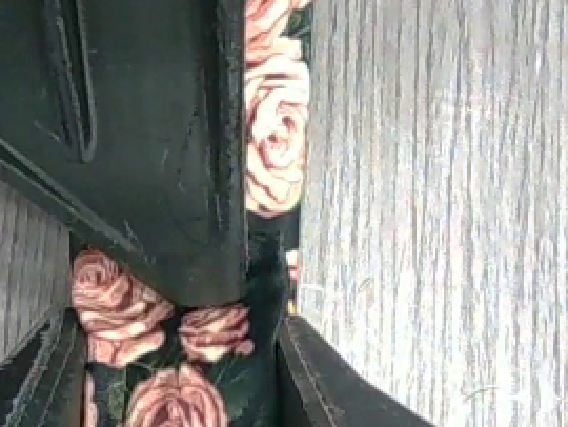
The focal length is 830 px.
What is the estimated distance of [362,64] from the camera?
16.6 centimetres

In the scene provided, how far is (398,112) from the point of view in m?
0.165

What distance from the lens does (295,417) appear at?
0.353 ft

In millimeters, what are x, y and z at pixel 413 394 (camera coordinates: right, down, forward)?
(24, 34, 156)

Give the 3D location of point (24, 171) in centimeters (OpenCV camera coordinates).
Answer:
(-3.6, -0.6, 11.1)

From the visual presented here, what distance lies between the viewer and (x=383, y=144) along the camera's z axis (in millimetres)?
164

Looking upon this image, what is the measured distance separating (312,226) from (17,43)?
0.072 meters

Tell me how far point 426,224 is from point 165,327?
0.060 m

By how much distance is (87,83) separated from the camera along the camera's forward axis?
0.353 ft

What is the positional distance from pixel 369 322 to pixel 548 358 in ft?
0.114

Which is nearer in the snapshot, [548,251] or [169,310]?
[169,310]

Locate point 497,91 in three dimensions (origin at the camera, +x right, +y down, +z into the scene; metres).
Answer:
(0.042, -0.024, 0.169)

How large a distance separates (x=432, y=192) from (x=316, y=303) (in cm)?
3.1

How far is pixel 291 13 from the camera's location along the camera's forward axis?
0.137 meters

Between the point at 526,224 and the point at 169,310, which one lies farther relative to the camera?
the point at 526,224

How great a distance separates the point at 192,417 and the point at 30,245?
0.051m

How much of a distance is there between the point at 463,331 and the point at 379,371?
1.8cm

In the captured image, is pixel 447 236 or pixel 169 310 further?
pixel 447 236

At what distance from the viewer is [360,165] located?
0.163 metres

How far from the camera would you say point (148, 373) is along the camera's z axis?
0.410ft

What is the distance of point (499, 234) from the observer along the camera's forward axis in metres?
0.164
